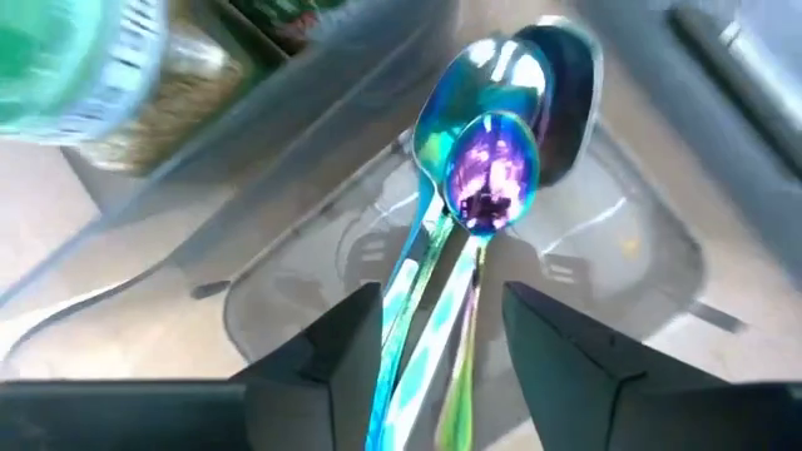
How far does the iridescent spoon at (494, 168) sit to either side of the jaws?
0.6 in to the right.

How far does the utensil at (496, 77) sit to either side of the jaws?
0.7 in to the right.

Tell me whether the iridescent spoon at (494, 168) is above or below the gripper axis in the wrist view, and how far.
(A) 1.2 in down
(B) 1.2 in up
(B)

Need depth of the utensil at (496, 77) from the camera.
(A) 7.2 in
(B) 4.7 in
(B)

After a 2 in push forward along its pointing axis, is the end effector still shy of the iridescent spoon at (494, 168)?
(A) No
(B) Yes
(A)

